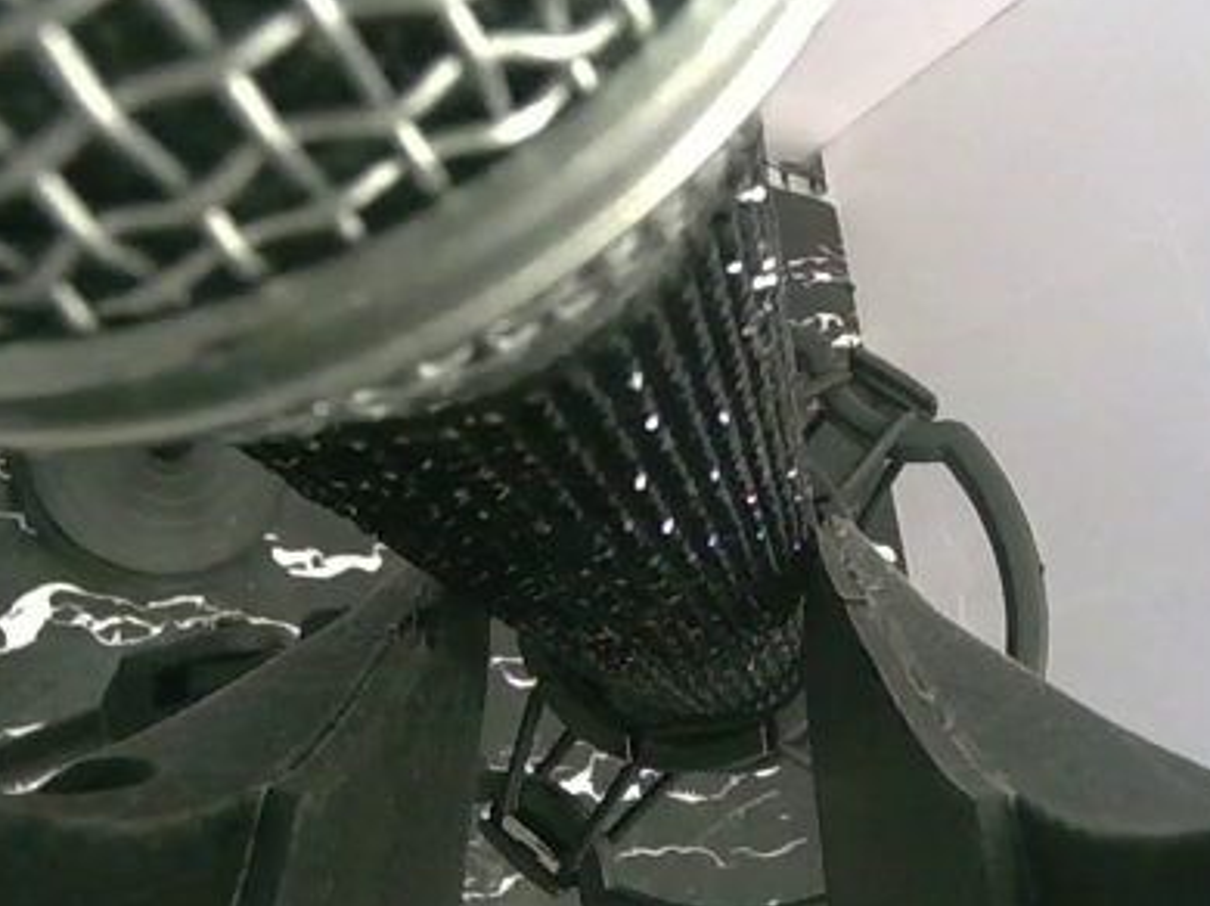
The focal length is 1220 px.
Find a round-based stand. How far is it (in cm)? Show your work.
Location: (172, 510)
Opposite edges: (34, 518), (279, 504)
Apparent span = √((279 − 34)² + (518 − 504)²) = 245 px
True span ≈ 9.8 cm
Distance from the camera = focal length × true span ÷ apparent span = 1220 × 9.8 ÷ 245 = 48.8 cm
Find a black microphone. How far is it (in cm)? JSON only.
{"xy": [212, 32], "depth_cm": 4.7}
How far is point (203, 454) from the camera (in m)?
0.521
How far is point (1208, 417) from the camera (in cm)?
66.7
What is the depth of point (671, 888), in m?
0.606
